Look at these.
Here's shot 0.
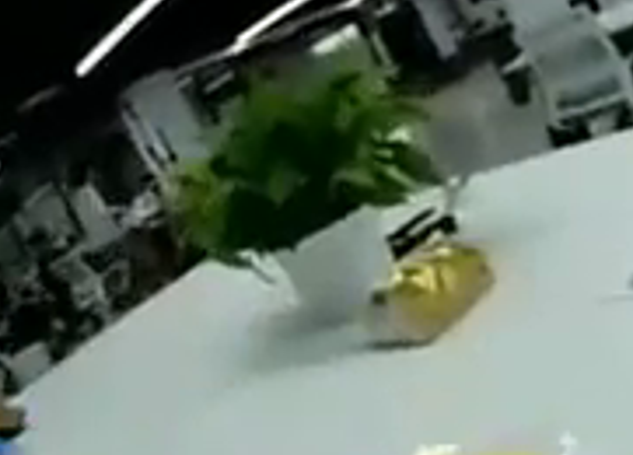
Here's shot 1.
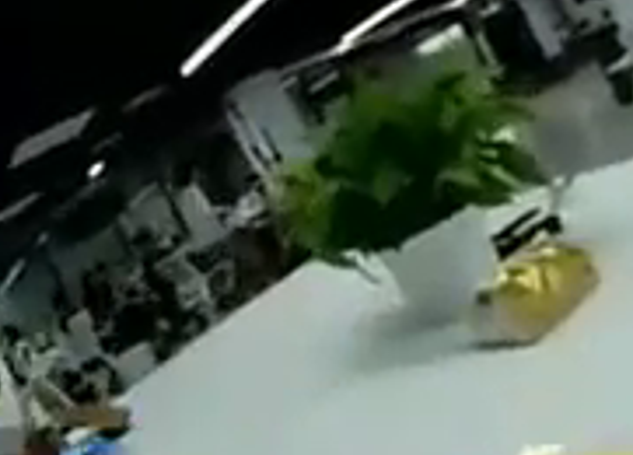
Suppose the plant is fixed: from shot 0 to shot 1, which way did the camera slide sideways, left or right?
left
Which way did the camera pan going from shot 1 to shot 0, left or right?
right
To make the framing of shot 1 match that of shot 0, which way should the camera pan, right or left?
right
